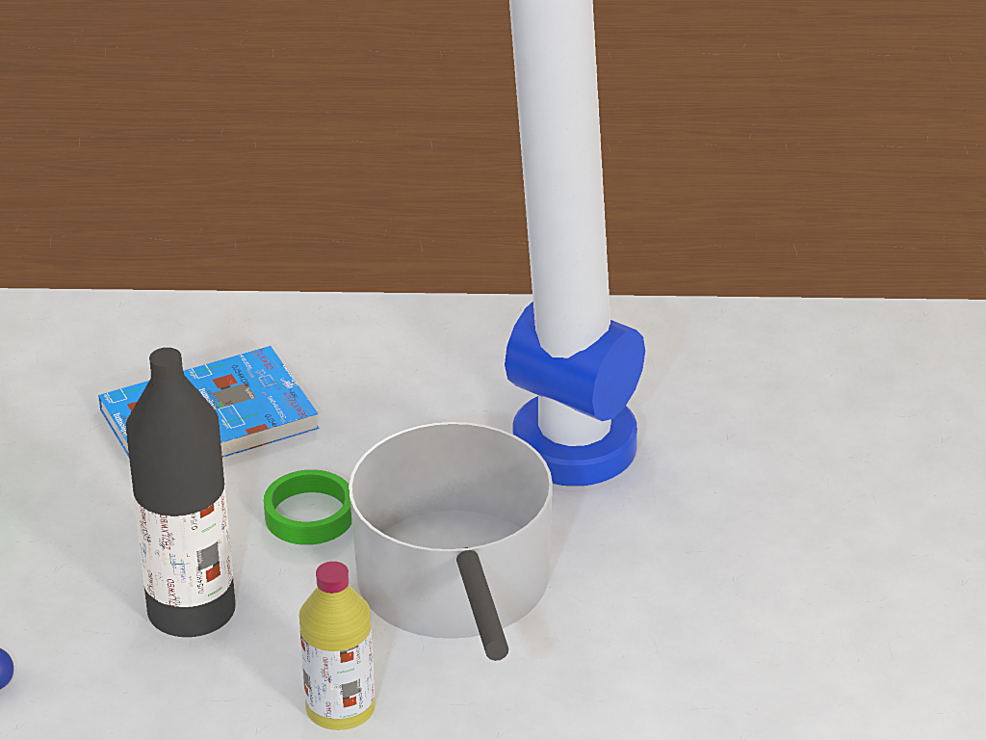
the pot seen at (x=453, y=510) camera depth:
2.92 meters
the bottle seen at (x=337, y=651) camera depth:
2.61 meters
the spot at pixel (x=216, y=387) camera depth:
3.06 meters
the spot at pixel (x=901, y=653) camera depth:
2.74 meters
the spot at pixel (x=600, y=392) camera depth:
2.88 meters
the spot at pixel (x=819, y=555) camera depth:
2.86 meters
